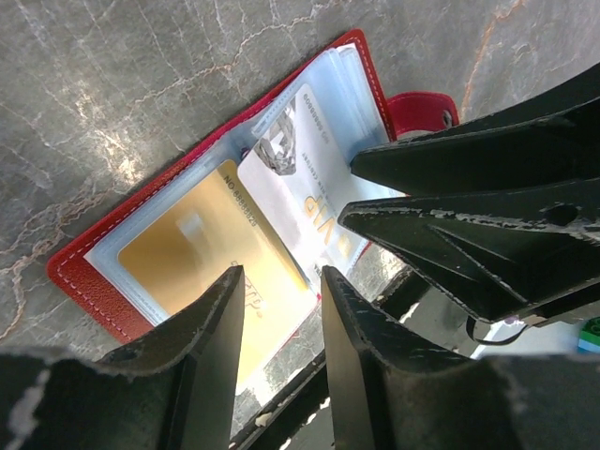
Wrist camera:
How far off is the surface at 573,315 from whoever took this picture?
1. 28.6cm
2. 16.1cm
2
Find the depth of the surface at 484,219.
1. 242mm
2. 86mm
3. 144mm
3
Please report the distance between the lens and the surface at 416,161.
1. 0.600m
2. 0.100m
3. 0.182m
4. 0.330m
3
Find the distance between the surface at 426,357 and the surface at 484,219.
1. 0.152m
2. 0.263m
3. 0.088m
3
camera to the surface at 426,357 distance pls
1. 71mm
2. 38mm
1
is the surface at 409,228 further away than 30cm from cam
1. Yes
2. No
2
